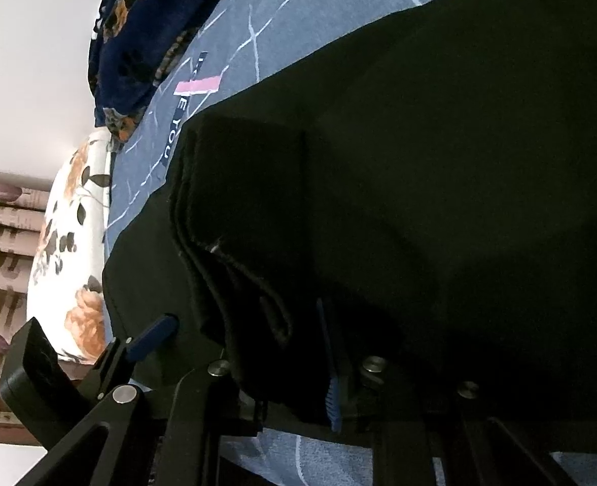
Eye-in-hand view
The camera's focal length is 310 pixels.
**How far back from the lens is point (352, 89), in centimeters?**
13cm

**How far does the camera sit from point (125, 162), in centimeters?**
54cm

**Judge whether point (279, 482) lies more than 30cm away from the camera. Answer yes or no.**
no

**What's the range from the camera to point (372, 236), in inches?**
5in

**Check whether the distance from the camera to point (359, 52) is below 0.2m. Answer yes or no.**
yes

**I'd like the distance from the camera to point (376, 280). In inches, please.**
5in

